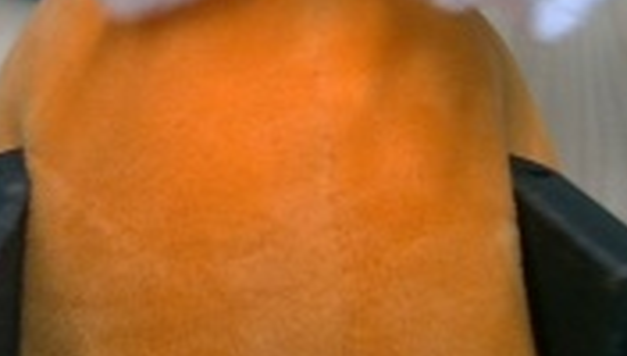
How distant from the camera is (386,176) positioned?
80 millimetres

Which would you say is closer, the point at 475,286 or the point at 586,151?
the point at 475,286

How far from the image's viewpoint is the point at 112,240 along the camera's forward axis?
3.01 inches

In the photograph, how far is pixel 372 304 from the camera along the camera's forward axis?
0.248ft

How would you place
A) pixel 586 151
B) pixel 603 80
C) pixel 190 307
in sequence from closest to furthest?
pixel 190 307
pixel 586 151
pixel 603 80

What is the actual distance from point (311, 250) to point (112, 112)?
2.7 centimetres

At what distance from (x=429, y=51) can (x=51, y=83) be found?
0.043 meters

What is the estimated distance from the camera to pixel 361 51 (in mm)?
84

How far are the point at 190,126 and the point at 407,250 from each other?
25mm

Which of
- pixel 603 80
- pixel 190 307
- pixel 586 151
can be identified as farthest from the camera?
pixel 603 80

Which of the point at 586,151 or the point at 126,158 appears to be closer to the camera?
the point at 126,158

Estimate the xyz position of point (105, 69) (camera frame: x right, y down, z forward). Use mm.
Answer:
(-23, -12, 84)

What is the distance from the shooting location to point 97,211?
0.078 metres

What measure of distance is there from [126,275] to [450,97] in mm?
40

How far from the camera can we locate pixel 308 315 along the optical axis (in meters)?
0.074

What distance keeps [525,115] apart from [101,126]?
0.054 meters

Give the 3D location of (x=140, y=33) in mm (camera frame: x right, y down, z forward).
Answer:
(-20, -16, 85)

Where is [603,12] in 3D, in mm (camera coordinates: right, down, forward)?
(107, -63, 310)

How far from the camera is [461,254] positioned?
0.081m

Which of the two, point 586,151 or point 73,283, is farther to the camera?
point 586,151

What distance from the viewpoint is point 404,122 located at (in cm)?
8.3

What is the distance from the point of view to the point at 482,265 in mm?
82
